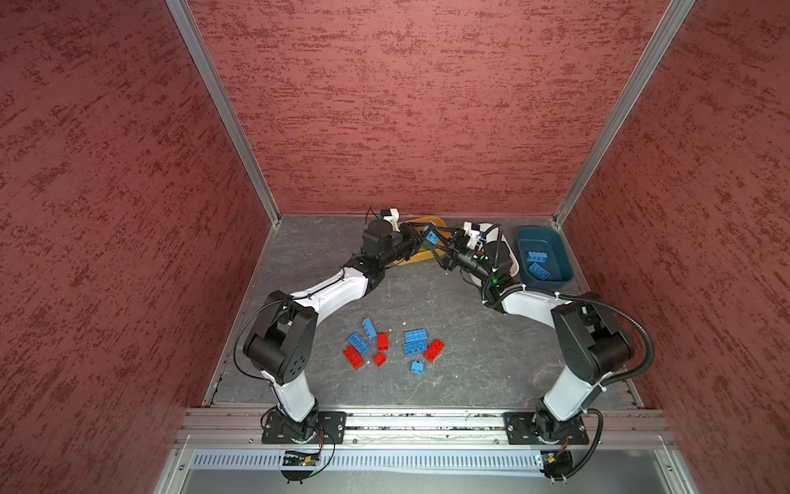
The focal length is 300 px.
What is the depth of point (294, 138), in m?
1.002
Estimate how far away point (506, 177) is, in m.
1.117
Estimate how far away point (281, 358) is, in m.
0.475
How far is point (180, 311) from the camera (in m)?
0.753
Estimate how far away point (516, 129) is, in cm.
96.4
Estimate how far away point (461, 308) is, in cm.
98.5
